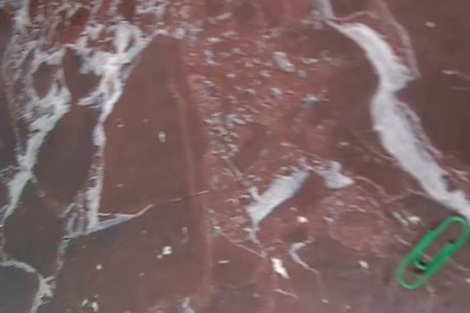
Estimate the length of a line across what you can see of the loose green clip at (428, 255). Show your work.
Real span ≈ 3.0 cm
Edge pixels: (400, 285), (465, 218)
Span in the image = sqrt((465 - 400)^2 + (285 - 218)^2) = 93 px
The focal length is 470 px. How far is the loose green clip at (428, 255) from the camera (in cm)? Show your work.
Depth = focal length * real span / span in the image = 470 * 3.0 / 93 = 15.2 cm
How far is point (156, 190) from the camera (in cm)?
22.7
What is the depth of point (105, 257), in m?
0.25
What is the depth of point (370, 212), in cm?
16.3
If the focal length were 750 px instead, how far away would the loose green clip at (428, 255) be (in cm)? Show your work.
Depth = focal length * real span / span in the image = 750 * 3.0 / 93 = 24.2 cm
